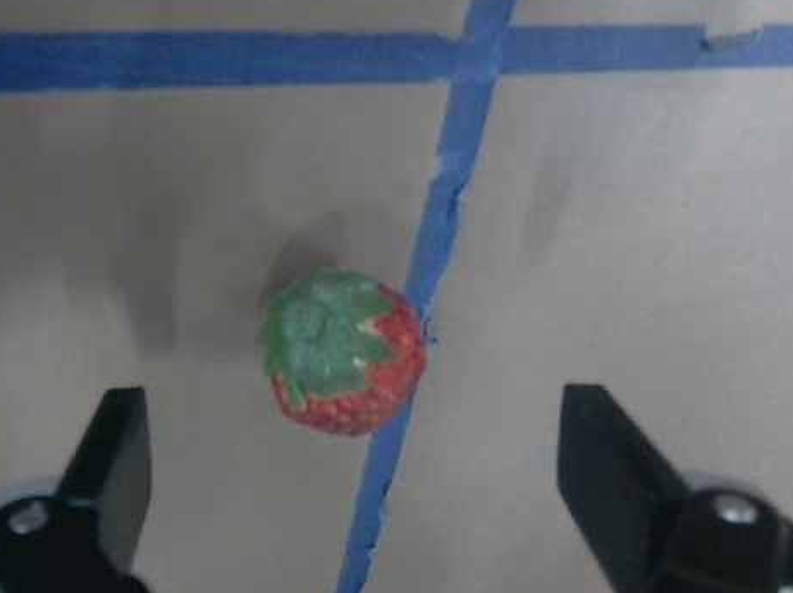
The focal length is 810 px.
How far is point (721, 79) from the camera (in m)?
0.176
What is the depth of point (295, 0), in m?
0.133
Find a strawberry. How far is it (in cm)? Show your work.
Pixel: (341, 337)
Edges: (267, 316), (411, 389)
Size in pixels = √((411 - 267)² + (389 - 316)²) = 161 px
True size ≈ 3.0 cm
Depth = focal length × true size / size in pixels = 810 × 3.0 / 161 = 15.1 cm
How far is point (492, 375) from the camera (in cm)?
20.5
